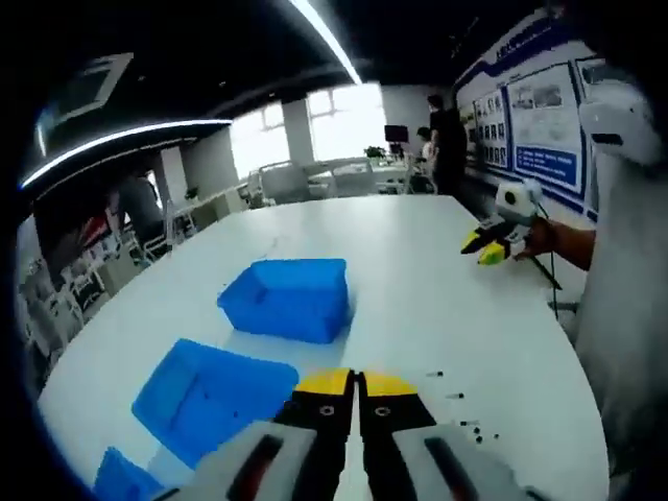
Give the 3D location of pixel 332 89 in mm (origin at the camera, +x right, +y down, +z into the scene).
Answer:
(-363, -3811, 3425)

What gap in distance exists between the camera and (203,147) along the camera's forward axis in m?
4.147

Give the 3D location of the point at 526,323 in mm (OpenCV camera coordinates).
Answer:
(242, 71, 223)

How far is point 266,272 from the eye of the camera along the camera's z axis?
1.167 feet

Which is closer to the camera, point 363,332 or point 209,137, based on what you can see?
point 363,332

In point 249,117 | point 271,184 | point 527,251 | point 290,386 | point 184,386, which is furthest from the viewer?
point 249,117

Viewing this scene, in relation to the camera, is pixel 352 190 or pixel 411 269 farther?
pixel 352 190

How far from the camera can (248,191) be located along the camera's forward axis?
3793 mm

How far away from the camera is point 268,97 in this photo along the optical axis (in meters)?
3.313

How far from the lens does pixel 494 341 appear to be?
0.214 metres

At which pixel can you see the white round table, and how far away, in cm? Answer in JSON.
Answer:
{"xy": [418, 282], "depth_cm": 34.2}

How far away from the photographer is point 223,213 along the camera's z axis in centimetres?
345.3

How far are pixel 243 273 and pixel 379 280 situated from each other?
0.730ft

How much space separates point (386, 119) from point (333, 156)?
4.544 ft

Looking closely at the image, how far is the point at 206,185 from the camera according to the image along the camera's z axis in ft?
15.446

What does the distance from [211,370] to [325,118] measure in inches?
193.88

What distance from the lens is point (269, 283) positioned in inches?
14.29

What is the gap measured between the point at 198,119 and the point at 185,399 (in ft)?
15.911
